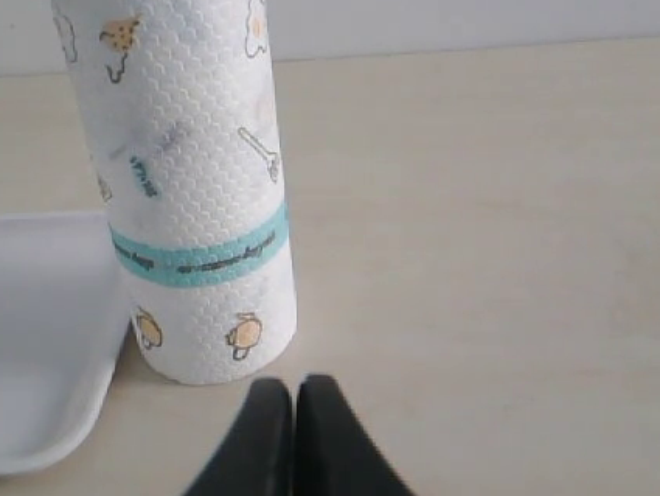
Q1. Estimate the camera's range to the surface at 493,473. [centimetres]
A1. 31.3 cm.

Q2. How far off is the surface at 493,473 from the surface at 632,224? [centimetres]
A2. 19.4 cm.

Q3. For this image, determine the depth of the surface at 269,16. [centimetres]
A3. 65.1 cm.

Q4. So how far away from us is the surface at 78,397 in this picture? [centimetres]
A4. 35.7 cm.

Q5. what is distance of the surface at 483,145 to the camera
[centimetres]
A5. 52.7 cm.

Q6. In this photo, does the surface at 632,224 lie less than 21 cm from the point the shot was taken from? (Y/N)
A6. N.

